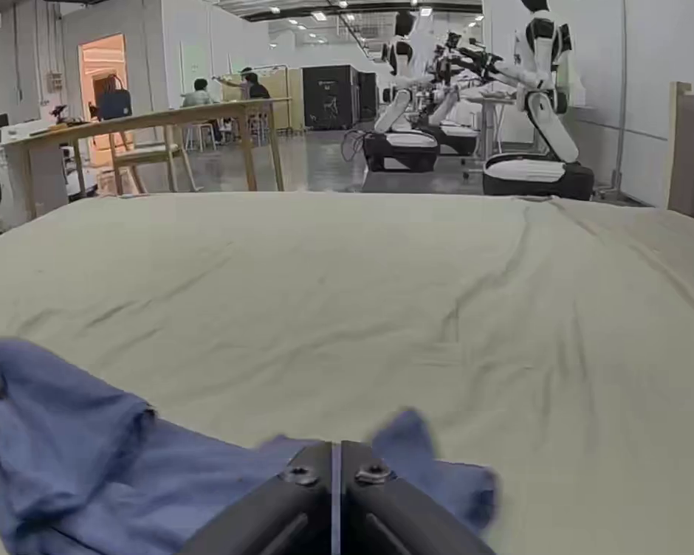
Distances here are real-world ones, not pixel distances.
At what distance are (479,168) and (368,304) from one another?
386.9 cm

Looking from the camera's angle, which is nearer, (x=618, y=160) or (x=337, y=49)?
(x=618, y=160)

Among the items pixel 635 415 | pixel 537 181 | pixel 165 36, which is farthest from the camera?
pixel 165 36

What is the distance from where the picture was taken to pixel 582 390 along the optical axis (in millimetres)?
362

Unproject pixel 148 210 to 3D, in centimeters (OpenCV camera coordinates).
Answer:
(-57.8, -19.3, 112.0)

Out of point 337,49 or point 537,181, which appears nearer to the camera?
point 537,181

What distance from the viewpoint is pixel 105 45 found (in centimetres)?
606.9

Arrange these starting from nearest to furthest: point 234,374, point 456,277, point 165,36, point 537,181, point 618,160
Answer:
1. point 234,374
2. point 456,277
3. point 537,181
4. point 618,160
5. point 165,36

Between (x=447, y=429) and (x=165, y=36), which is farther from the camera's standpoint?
(x=165, y=36)

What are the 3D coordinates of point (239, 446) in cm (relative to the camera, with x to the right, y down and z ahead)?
(-8.8, 14.0, 32.1)

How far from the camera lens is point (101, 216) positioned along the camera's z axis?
1106 millimetres

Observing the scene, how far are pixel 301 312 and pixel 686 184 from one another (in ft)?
3.613

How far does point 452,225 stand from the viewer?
87.4 centimetres

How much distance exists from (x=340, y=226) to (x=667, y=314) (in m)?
0.642

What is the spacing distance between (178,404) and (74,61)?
8.702 metres

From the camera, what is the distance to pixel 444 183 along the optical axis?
351.9cm

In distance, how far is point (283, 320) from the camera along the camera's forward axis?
1.706ft

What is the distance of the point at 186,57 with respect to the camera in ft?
21.564

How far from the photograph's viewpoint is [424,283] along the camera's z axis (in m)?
0.608

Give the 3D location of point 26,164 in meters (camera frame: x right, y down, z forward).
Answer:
(-2.075, -0.725, 2.138)

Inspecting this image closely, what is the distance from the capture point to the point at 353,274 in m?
0.647

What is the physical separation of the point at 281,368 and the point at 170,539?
22.5cm

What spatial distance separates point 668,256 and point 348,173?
3.688 m
